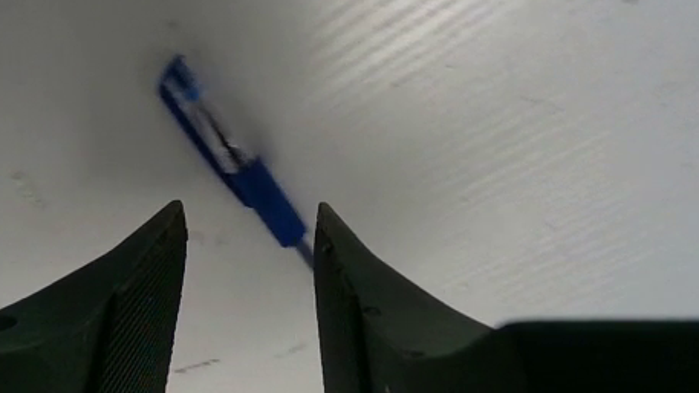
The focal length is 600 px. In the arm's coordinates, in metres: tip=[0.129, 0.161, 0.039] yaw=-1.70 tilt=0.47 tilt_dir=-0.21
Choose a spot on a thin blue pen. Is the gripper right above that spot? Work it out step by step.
Thin blue pen: at (228, 147)
Spot straight below the gripper: (247, 162)
Gap right in the image ≈ -0.006 m
Gap up in the image ≈ 0.004 m
Image right, in the arm's axes = (cos(yaw), sin(yaw)) = (cos(-1.70), sin(-1.70)) = (-0.129, -0.992)
Image up, in the arm's axes = (-sin(yaw), cos(yaw)) = (0.992, -0.129)
Move = gap right × image right + gap up × image up = -0.006 × (-0.129, -0.992) + 0.004 × (0.992, -0.129) = (0.005, 0.005) m
Goal = tip + move = (0.129, 0.161) + (0.005, 0.005) = (0.134, 0.166) m
Length of the move = √(0.005² + 0.005²) = 0.007 m
Lined up (within 0.02 m)? 0.007 < 0.02, so yes
